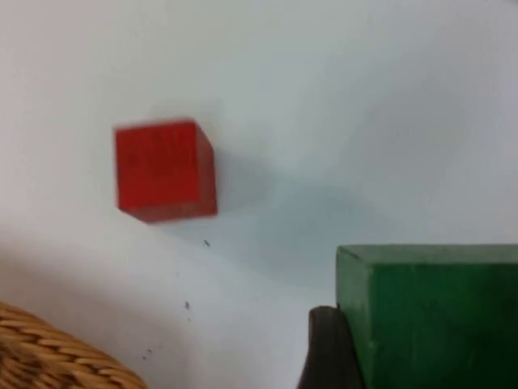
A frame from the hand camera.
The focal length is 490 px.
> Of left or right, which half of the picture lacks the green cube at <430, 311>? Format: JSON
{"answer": "left"}
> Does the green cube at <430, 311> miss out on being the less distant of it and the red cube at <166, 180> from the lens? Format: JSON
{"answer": "no"}
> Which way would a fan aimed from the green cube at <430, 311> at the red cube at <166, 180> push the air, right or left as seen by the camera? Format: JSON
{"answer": "left"}
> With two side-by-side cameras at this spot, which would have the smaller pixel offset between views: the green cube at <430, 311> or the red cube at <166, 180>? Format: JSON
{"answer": "the red cube"}
